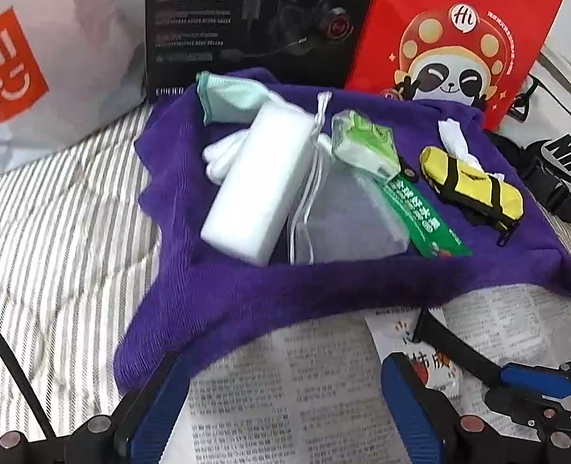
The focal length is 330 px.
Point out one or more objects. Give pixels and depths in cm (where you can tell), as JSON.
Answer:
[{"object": "white foam block", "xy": [257, 187], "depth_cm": 15.8}, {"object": "mesh drawstring bag", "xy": [334, 214]}, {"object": "yellow pouch", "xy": [469, 187], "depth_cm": 25.8}, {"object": "red paper bag", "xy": [453, 20], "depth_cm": 26.7}, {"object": "striped mattress", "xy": [20, 274], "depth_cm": 17.8}, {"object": "newspaper", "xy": [290, 463], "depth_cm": 13.8}]

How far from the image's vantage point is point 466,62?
301mm

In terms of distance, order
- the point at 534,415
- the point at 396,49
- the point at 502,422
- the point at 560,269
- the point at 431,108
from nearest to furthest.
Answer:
the point at 534,415, the point at 502,422, the point at 560,269, the point at 396,49, the point at 431,108

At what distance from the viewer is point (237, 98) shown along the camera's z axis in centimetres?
23.0

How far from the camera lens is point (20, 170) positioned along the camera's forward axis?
9.33 inches

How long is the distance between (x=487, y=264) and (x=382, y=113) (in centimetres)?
20.0

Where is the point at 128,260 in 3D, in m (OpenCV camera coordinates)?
(-0.103, 0.016, 0.200)

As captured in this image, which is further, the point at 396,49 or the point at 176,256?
the point at 396,49

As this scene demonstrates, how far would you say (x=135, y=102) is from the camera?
0.984 feet

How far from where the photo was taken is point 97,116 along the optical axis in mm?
265

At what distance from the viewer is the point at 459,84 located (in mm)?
325

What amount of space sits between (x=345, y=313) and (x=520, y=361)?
151 mm

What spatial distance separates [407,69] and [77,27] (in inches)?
12.34

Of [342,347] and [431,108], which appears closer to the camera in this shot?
[342,347]

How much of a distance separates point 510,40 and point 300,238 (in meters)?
0.354

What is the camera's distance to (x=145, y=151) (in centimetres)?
24.2

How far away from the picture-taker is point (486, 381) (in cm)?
17.6

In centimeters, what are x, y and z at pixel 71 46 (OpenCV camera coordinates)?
(-16.1, -14.8, 18.6)
